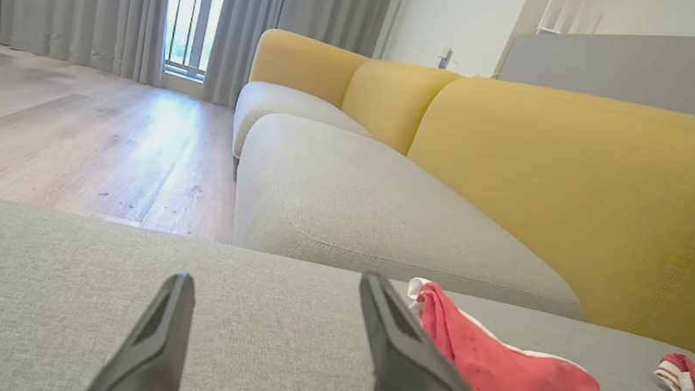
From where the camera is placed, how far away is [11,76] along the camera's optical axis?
2.17 m

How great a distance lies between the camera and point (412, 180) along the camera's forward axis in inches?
43.04

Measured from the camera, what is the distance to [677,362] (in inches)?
16.81

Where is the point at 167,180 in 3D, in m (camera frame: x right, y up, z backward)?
(-0.669, 0.063, -1.520)

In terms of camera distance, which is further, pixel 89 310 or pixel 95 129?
pixel 95 129

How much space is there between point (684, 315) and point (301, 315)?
2.331ft

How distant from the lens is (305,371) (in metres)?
0.25

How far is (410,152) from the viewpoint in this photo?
171.9cm

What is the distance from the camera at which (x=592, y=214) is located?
0.88 m

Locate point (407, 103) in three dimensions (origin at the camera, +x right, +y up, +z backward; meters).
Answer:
(0.230, 0.364, -1.843)

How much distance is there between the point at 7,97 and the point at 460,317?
2.31m

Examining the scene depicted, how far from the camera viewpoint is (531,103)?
46.79 inches

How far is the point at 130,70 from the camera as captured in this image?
3295 mm

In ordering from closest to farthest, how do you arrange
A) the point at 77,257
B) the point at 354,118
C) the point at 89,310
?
the point at 89,310
the point at 77,257
the point at 354,118

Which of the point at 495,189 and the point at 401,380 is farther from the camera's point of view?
the point at 495,189

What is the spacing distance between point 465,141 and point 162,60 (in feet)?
9.28

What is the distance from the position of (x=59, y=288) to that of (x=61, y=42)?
3.74 meters

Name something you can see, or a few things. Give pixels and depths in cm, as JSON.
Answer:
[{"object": "yellow-backed sofa", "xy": [587, 174], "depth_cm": 92.3}]
